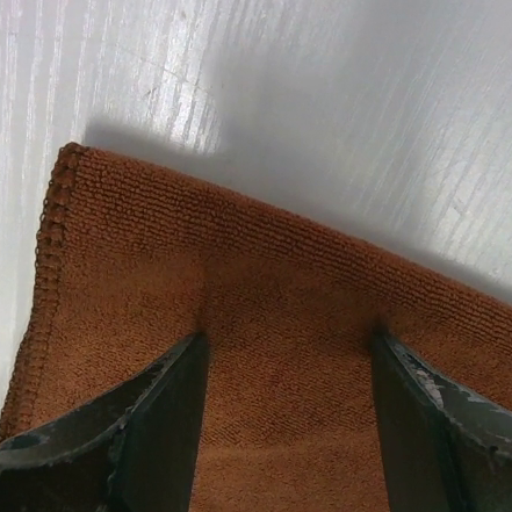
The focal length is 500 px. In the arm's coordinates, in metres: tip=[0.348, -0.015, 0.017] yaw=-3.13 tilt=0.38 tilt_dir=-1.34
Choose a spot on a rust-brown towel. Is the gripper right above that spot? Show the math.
Rust-brown towel: at (172, 258)
Spot straight below the gripper: (288, 337)
Error right in the picture ≈ -0.032 m
Error up in the picture ≈ 0.027 m
Picture right, in the arm's axes = (cos(yaw), sin(yaw)) = (cos(-3.13), sin(-3.13)) = (-1.000, -0.012)
Picture up, in the arm's axes = (-sin(yaw), cos(yaw)) = (0.012, -1.000)
Move = error right · picture right + error up · picture up = -0.032 · (-1.000, -0.012) + 0.027 · (0.012, -1.000) = (0.032, -0.027) m
New position = tip + move = (0.348, -0.015) + (0.032, -0.027) = (0.380, -0.042) m
Distance to move = √(0.032² + (-0.027)²) = 0.042 m
Lined up (within 0.02 m)? 0.042 ≥ 0.02, so no
